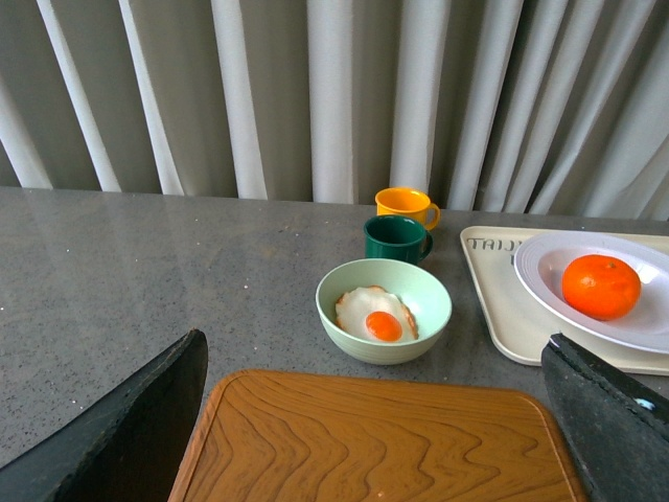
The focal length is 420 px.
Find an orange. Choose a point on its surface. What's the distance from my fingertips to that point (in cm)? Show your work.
Where the fingertips would meet: at (370, 344), depth ≈ 10.2 cm
Orange: at (600, 284), depth ≈ 42.3 cm
Ahead = object depth − fingertip depth = 42.3 − 10.2 = 32.1 cm
Right of the fingertips ≈ 26.4 cm
Down from the fingertips ≈ 0.8 cm
Total distance = √(ahead² + right² + down²) = √(32.1² + 26.4² + 0.8²) = 41.6 cm
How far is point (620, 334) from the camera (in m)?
0.414
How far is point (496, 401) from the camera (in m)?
0.351
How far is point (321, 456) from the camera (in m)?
0.305
